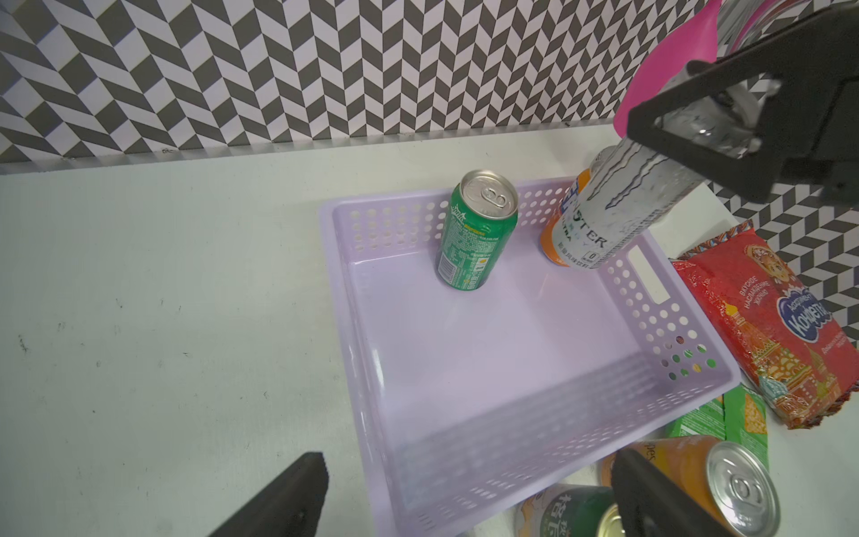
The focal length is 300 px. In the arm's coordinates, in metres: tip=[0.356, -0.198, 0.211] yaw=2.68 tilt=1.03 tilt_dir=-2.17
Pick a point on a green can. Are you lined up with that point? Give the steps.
Green can: at (475, 230)
Going straight down, the gripper lands at: (404, 474)
Offset right in the picture: about 0.040 m
Offset up in the picture: about 0.171 m
Picture right, in the arm's axes = (cos(yaw), sin(yaw)) = (cos(2.68), sin(2.68)) = (-0.895, 0.445)
Picture up, in the arm's axes = (-sin(yaw), cos(yaw)) = (-0.445, -0.895)
Move = offset right * picture right + offset up * picture up = 0.040 * (-0.895, 0.445) + 0.171 * (-0.445, -0.895) = (-0.112, -0.135) m
New position = tip + move = (0.356, -0.198) + (-0.112, -0.135) = (0.244, -0.333) m
Distance to move = sqrt((-0.112)^2 + (-0.135)^2) = 0.175 m
Lined up (within 0.02 m)? 0.175 >= 0.02, so no
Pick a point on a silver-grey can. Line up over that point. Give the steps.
Silver-grey can: at (618, 204)
Going straight down, the gripper lands at: (404, 474)
Offset right in the picture: about 0.129 m
Offset up in the picture: about 0.157 m
Picture right, in the arm's axes = (cos(yaw), sin(yaw)) = (cos(2.68), sin(2.68)) = (-0.895, 0.445)
Picture up, in the arm's axes = (-sin(yaw), cos(yaw)) = (-0.445, -0.895)
Move = offset right * picture right + offset up * picture up = 0.129 * (-0.895, 0.445) + 0.157 * (-0.445, -0.895) = (-0.185, -0.083) m
New position = tip + move = (0.356, -0.198) + (-0.185, -0.083) = (0.171, -0.281) m
Distance to move = sqrt((-0.185)^2 + (-0.083)^2) = 0.203 m
Lined up before moving (within 0.02 m)? 0.203 >= 0.02, so no
